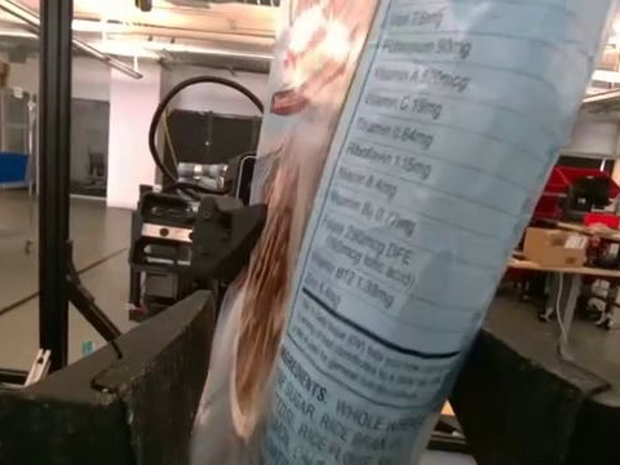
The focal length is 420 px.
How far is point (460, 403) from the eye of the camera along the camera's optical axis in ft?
0.298

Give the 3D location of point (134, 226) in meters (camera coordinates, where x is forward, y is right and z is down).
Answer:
(2.792, -1.213, -0.040)

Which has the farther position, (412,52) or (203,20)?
(203,20)

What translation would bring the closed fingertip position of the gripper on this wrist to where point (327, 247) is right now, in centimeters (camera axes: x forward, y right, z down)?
(-2.7, 0.2, -1.6)

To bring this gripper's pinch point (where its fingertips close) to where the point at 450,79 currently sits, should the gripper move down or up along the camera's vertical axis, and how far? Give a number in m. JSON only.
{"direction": "up", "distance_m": 0.043}

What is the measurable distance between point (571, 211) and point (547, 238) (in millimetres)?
1365

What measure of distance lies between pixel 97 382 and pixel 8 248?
5.358 m

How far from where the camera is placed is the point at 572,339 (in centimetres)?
354.3

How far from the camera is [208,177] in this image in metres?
2.814

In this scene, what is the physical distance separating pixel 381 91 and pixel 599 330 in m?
4.548

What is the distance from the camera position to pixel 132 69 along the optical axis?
481.9 centimetres

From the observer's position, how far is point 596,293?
3.659 metres

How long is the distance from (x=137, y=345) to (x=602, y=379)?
7.3 cm

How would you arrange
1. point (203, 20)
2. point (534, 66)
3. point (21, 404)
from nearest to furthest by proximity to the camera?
point (21, 404), point (534, 66), point (203, 20)

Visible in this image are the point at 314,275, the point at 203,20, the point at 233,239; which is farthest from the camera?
the point at 203,20

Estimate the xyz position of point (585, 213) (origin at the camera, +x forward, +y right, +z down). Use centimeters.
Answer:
(392.7, 245.7, -16.7)

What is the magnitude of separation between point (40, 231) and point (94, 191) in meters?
4.852

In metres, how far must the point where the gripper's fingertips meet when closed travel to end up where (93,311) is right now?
0.654

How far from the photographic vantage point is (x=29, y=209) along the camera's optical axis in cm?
485.4

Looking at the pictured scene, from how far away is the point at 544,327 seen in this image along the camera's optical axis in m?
3.648

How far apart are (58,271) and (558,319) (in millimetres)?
3861

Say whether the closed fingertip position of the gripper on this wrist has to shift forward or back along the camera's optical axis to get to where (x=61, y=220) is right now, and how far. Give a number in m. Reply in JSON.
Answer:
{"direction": "forward", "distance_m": 0.512}

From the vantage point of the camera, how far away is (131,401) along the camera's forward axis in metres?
0.059

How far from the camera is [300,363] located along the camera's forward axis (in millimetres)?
84

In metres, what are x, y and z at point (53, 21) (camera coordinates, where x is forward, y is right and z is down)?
(0.575, -0.373, -0.307)

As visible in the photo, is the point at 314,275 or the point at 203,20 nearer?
the point at 314,275

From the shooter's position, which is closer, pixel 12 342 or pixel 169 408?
pixel 169 408
